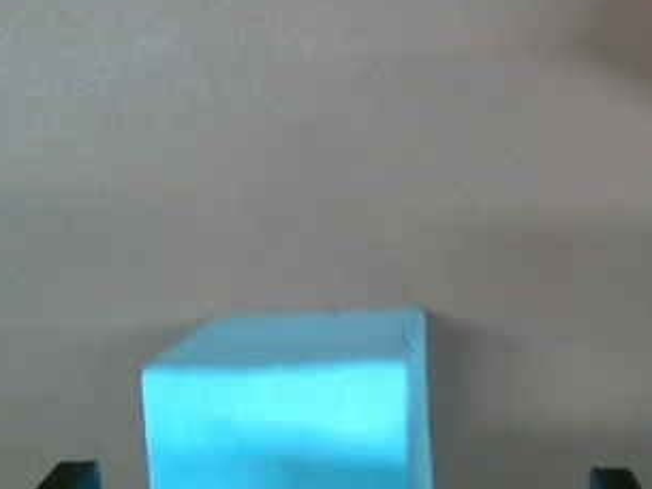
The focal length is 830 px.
If you measured from the camera, would the spot at (236, 361) or the spot at (387, 45) be closer? Reply in plain English.

Going with the spot at (236, 361).

If you measured from the camera, would the spot at (92, 112) or the spot at (304, 411) be closer? Reply in plain English.

Going with the spot at (304, 411).

If you measured from the camera, would the spot at (13, 408) or the spot at (443, 26) be closer? Reply in plain English.

Going with the spot at (443, 26).

The spot at (114, 323) is less than 60 centimeters from camera, true? (yes/no)

Yes.

Please compute the straight-line distance between the spot at (304, 411) and the spot at (13, 408). Roughly is fine. Reply in plain English.

approx 12 centimeters

Between the spot at (114, 323) and the spot at (236, 361), how far is it? Roughly is fine. Reply in plain English.

Roughly 7 centimeters.

